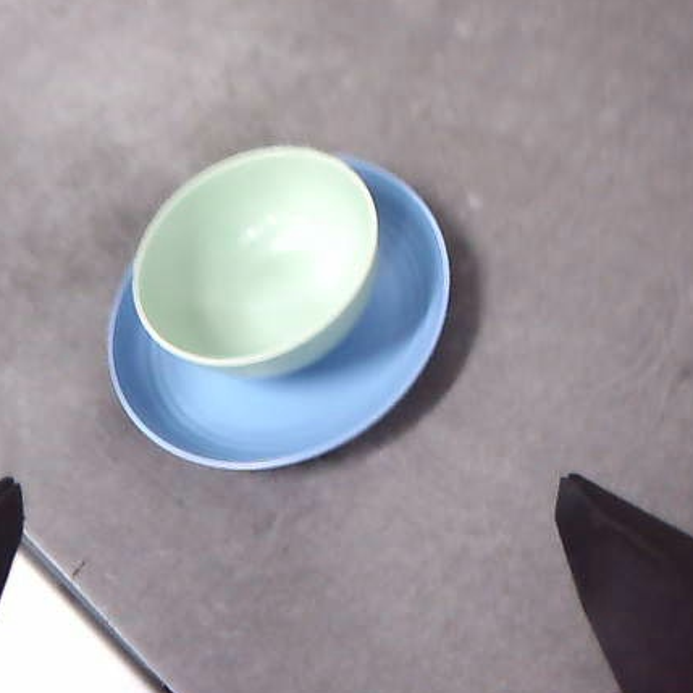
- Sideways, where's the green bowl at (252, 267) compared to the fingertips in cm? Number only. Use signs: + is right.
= -2.2
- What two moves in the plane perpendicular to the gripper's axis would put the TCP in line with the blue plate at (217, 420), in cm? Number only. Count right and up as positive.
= [-3.9, -11.9]
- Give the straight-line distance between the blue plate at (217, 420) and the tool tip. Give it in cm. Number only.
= 27.5
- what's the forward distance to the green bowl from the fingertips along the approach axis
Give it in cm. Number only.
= 31.0
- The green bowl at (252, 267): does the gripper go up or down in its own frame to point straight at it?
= down
